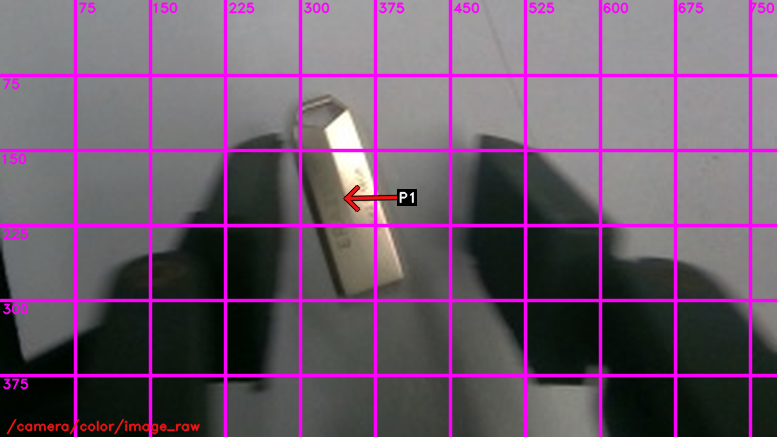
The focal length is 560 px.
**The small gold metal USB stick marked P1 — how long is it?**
Approximately 1.6 inches.

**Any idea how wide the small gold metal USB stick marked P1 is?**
Probably around 0.5 inches.

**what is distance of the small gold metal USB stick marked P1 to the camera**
Roughly 4.3 inches from the viewpoint.

